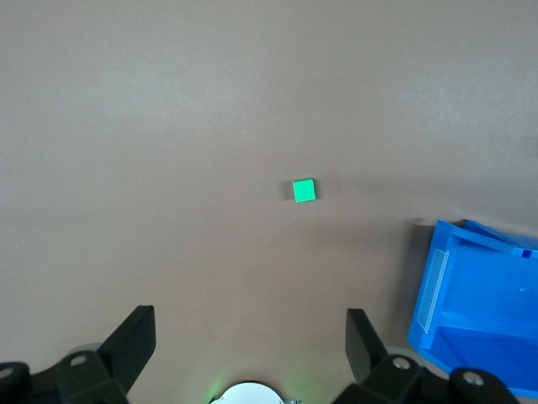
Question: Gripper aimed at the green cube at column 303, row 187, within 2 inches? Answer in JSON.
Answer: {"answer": false}

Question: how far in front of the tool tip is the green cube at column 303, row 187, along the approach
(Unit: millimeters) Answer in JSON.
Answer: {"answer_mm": 425}

